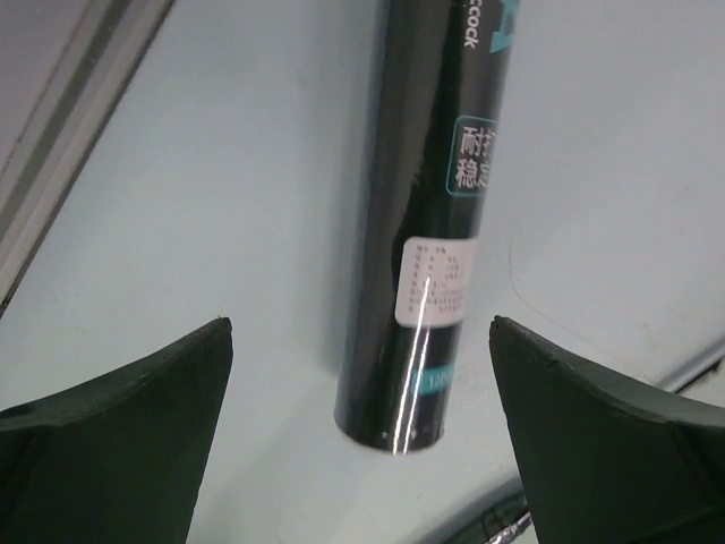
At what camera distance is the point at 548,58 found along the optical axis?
0.240 metres

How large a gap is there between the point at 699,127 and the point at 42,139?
37.8cm

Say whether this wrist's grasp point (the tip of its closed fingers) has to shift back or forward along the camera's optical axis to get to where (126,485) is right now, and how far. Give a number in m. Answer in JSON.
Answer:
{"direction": "back", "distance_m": 0.066}

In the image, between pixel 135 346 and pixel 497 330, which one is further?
pixel 135 346

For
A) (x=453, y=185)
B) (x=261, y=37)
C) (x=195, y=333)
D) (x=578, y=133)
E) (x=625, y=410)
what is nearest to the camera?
(x=625, y=410)

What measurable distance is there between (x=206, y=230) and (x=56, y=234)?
89mm

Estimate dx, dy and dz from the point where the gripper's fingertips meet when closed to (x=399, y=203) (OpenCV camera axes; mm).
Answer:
(17, -50, 51)

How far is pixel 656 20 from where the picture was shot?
0.775 ft

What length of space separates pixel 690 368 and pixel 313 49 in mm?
320

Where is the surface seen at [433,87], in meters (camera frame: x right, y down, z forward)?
(0.028, -0.078, 0.184)

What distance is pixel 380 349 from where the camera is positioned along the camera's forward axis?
0.220 metres

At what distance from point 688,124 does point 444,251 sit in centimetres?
17.5

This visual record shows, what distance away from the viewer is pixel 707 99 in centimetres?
24.9

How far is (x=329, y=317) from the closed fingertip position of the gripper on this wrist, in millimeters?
134

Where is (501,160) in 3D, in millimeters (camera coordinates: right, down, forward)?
(78, -67, 256)

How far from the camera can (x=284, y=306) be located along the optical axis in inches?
10.93

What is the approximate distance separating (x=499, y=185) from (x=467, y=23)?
4.07 inches

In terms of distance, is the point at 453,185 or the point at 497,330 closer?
the point at 497,330

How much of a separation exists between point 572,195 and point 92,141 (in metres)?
0.279

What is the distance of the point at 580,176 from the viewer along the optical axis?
0.260 meters

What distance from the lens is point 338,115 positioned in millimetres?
245

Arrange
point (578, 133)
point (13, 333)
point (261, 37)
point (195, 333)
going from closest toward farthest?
point (195, 333) < point (261, 37) < point (578, 133) < point (13, 333)

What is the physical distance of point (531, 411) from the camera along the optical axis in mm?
113

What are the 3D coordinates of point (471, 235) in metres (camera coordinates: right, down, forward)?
(0.049, -0.019, 0.208)

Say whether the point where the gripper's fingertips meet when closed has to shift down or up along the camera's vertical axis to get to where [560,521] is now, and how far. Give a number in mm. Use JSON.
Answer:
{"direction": "down", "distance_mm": 37}

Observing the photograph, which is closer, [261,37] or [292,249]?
[261,37]

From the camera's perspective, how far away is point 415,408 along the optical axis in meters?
0.227
